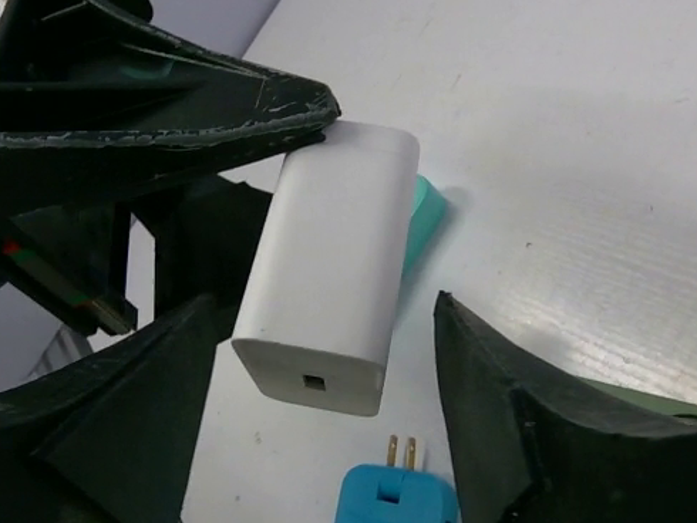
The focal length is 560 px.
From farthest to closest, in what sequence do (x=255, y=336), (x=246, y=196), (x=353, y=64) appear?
(x=353, y=64) → (x=246, y=196) → (x=255, y=336)

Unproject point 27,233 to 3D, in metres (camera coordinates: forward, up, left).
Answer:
(0.135, 0.007, 0.079)

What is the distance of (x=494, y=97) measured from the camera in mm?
387

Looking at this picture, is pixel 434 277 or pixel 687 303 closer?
pixel 687 303

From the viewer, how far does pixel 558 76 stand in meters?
0.358

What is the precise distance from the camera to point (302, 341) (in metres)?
0.107

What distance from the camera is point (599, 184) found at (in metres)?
0.307

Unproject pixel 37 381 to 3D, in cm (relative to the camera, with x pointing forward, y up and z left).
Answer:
(9.0, -2.0, 5.1)

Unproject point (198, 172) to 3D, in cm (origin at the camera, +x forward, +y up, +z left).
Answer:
(12.7, 2.0, 3.4)

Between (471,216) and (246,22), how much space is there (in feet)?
1.591

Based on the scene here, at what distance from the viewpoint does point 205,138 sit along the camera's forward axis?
0.397ft

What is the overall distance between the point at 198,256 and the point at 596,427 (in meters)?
0.146

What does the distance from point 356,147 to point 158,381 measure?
0.210ft

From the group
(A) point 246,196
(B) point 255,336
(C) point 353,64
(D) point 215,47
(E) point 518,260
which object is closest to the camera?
(B) point 255,336

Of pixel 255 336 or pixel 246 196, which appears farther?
pixel 246 196

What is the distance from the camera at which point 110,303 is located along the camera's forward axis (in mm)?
167

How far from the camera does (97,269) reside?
6.33 inches

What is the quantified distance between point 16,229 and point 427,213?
10.25 inches

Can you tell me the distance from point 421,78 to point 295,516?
0.333 meters

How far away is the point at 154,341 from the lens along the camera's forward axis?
110mm

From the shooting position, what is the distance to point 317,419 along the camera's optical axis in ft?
1.190

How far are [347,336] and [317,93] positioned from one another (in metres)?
0.056

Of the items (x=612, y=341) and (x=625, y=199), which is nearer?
(x=612, y=341)
